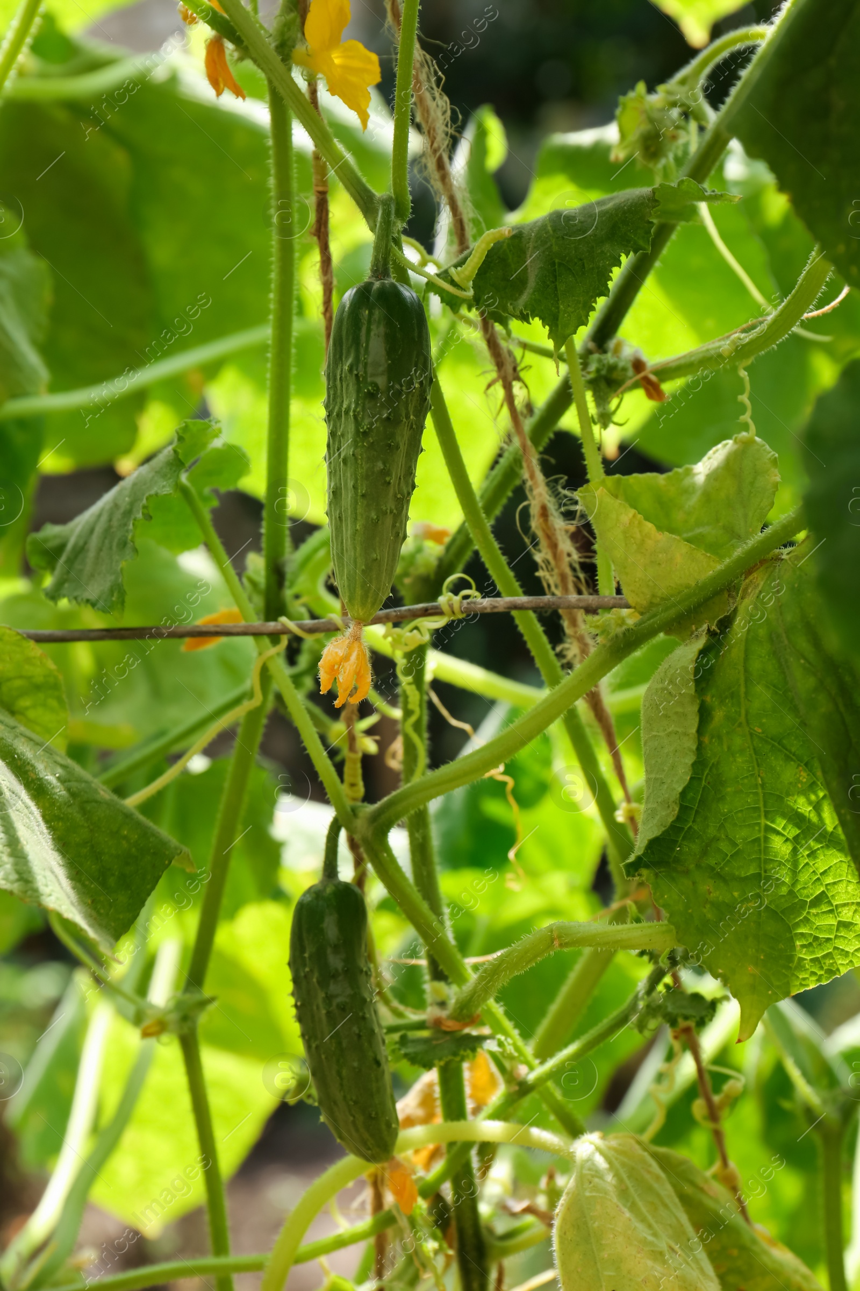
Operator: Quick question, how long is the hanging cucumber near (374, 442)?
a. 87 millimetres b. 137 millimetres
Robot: b
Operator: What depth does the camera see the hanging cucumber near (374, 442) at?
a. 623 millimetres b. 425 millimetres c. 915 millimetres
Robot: b
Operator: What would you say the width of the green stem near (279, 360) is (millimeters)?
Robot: 6 millimetres
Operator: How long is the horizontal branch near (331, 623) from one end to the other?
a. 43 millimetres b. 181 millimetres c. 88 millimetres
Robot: b
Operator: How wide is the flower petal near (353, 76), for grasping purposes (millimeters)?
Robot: 15 millimetres
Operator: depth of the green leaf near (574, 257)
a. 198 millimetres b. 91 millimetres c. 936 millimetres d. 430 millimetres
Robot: d
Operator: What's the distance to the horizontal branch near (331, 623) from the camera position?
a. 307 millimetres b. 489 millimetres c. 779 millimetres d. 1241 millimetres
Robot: b
